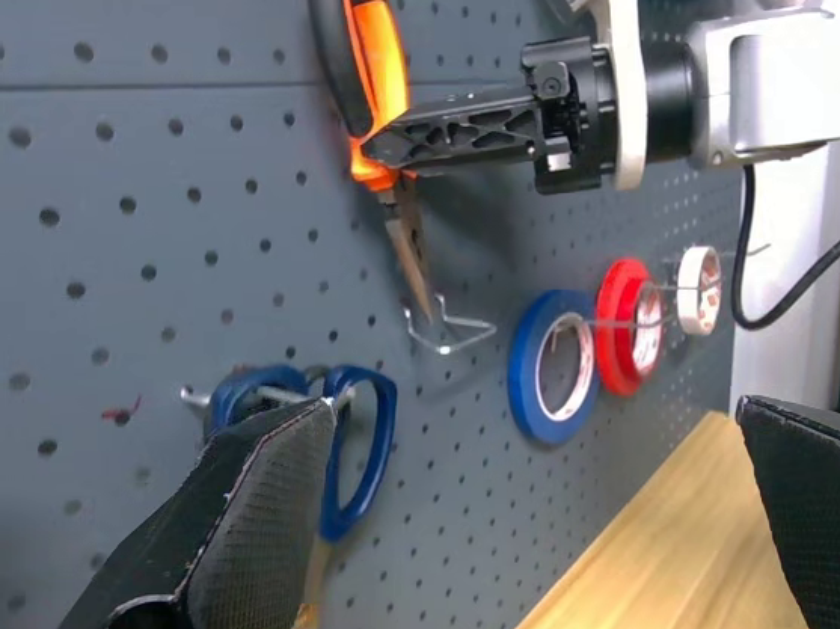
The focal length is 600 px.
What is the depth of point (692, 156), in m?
0.25
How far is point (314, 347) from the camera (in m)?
0.27
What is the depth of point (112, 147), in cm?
19.9
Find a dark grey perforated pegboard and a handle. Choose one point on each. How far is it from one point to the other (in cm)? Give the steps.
Dark grey perforated pegboard: pixel (192, 234), depth ~ 22.3 cm
Handle: pixel (356, 33), depth ~ 24.5 cm
Difference in the image plane ~ 10.5 cm
Depth difference = 24.5 - 22.3 = 2.2 cm
Straight-line distance = sqrt(difference in the image plane**2 + depth difference**2) = sqrt(10.5**2 + 2.2**2) = 10.7 cm
